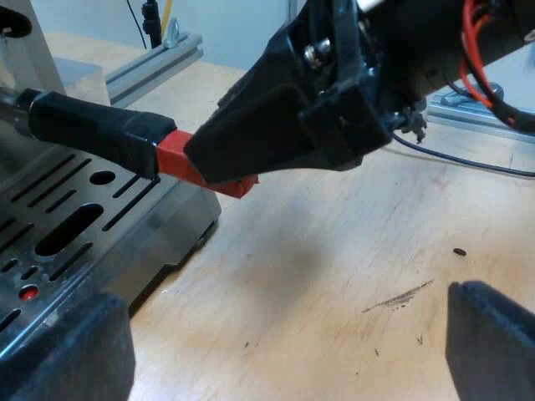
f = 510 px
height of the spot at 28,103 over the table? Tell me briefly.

The spot at 28,103 is 16.1cm above the table.

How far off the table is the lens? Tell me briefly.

The lens's height over the table is 27.8cm.

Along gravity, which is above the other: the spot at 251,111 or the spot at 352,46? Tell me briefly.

Of the spot at 251,111 and the spot at 352,46, the spot at 352,46 is higher.

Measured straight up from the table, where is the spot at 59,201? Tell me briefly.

Relative to the table, the height of the spot at 59,201 is 5.8cm.

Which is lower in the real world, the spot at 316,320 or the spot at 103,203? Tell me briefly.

Of the spot at 316,320 and the spot at 103,203, the spot at 316,320 is lower.

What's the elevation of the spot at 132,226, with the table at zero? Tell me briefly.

Relative to the table, the height of the spot at 132,226 is 5.6cm.

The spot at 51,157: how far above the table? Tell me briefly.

Measured up from the table, the spot at 51,157 is at 5.7cm.

